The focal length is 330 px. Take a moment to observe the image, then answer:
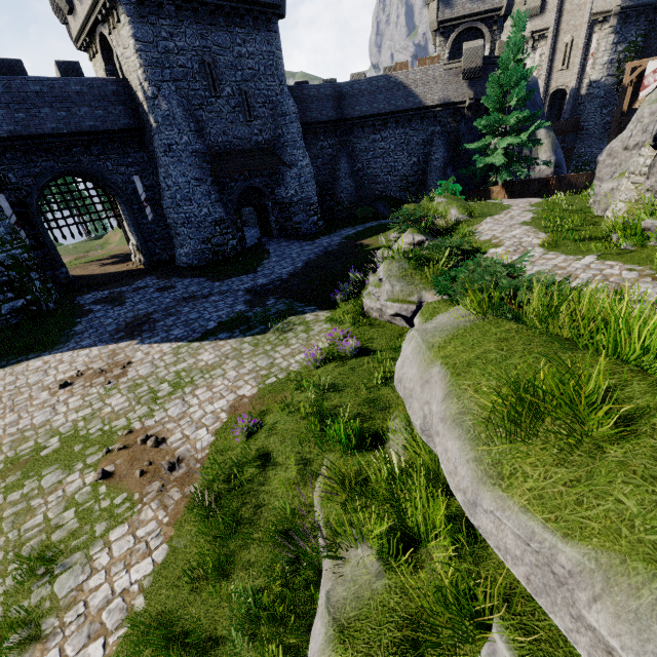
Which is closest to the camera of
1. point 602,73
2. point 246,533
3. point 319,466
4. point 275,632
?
point 275,632

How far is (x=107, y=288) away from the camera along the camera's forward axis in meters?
20.3

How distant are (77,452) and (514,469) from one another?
931 centimetres

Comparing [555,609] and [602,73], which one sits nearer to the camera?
[555,609]

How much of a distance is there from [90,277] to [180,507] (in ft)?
79.2

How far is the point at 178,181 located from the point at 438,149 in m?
20.6

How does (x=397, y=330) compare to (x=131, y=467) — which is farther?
(x=397, y=330)

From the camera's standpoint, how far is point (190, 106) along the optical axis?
2006cm

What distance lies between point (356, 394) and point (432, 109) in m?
27.7

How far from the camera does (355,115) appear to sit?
91.9 feet

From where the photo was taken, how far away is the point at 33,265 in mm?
17469

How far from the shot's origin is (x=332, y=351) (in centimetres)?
925

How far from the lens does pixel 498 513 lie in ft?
8.07

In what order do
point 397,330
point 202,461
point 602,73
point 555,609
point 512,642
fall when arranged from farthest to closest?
point 602,73, point 397,330, point 202,461, point 512,642, point 555,609

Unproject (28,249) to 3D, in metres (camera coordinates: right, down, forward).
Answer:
(-15.87, -4.15, 17.36)

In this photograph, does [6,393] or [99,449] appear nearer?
[99,449]

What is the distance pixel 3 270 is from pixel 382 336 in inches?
743

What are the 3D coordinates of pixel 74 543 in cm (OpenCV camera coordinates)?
(-454, 384, 587)

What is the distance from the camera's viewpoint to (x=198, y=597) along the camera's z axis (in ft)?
16.1

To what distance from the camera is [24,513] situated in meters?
6.54

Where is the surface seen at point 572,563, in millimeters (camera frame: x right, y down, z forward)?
(1484, 1427, 1999)

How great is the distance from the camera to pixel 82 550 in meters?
5.74

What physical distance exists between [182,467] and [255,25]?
2645 centimetres
